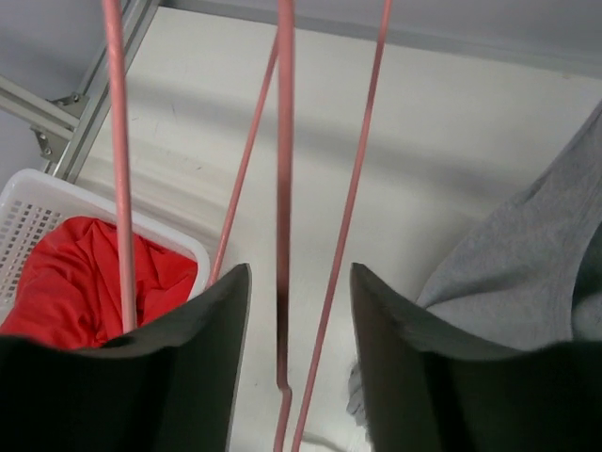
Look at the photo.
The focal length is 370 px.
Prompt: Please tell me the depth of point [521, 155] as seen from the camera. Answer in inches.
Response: 17.6

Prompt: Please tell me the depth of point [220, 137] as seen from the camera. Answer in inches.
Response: 22.0

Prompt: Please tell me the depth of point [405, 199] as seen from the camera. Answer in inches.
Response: 18.5

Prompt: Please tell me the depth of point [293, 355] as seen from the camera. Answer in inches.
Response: 18.4

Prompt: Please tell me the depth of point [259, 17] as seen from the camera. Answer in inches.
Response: 23.4

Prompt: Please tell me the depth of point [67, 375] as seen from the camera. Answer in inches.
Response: 1.6

